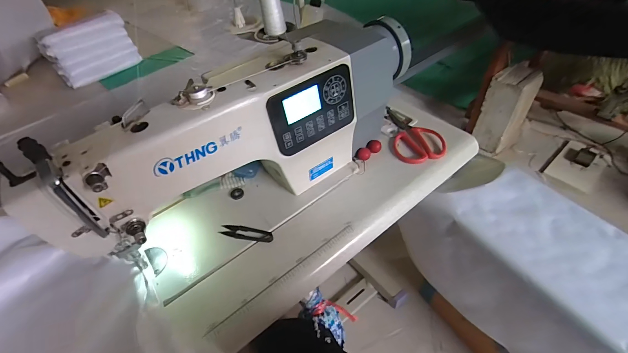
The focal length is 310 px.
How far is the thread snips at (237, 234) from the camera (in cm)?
53.1
